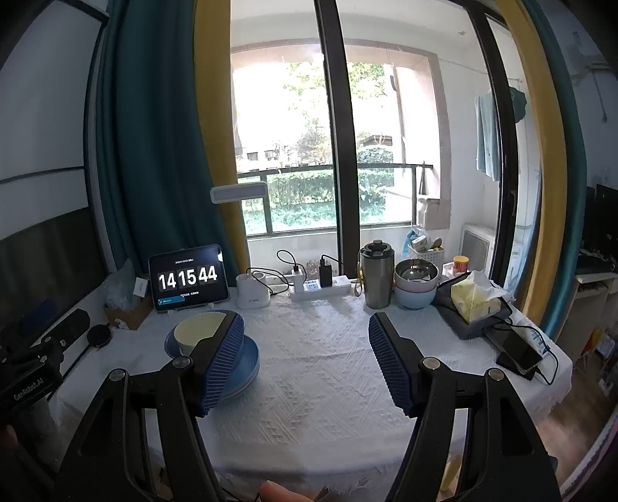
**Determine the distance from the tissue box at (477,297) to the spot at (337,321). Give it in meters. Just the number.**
0.354

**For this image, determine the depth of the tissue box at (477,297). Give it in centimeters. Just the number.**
43.6

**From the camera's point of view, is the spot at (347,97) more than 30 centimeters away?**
yes

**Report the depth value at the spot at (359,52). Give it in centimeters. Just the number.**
169.3

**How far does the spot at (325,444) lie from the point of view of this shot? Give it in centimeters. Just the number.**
26.8

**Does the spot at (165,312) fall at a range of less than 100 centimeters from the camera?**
yes

